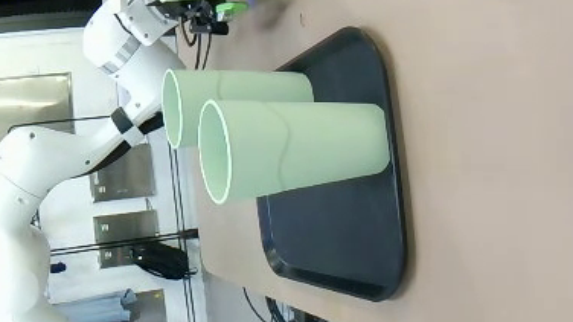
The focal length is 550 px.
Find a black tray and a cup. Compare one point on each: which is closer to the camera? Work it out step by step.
Black tray: pixel (334, 237), depth ≈ 60.6 cm
Cup: pixel (261, 150), depth ≈ 42.8 cm
Comparison: 42.8 < 60.6
Closer to the camera: cup
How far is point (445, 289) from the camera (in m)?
0.430
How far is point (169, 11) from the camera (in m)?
0.724
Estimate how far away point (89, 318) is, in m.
3.971
